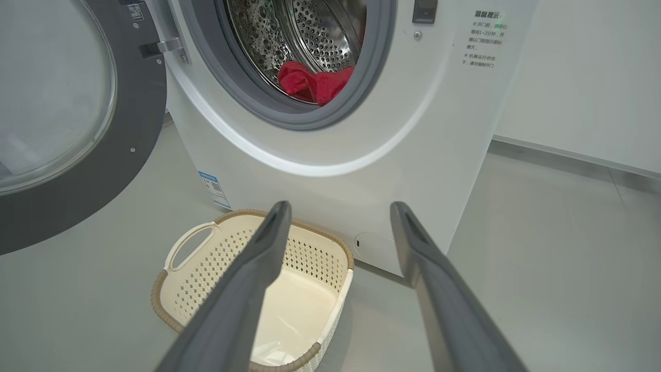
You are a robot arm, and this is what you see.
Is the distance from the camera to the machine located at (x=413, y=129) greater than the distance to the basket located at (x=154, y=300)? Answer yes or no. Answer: No.
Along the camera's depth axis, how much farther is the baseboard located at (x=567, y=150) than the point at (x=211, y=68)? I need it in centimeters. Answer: 31.2 cm.
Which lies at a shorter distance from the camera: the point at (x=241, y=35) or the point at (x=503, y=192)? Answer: The point at (x=241, y=35).
